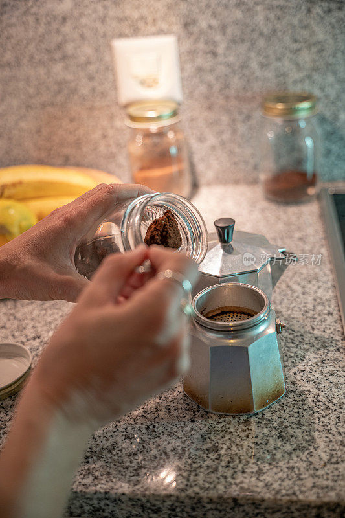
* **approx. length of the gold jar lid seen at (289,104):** 6.5 centimetres
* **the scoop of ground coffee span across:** 2.9 centimetres
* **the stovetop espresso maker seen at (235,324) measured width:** 7.8 centimetres
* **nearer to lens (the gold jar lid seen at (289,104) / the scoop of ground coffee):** the scoop of ground coffee
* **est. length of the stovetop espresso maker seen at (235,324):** 16.4 centimetres
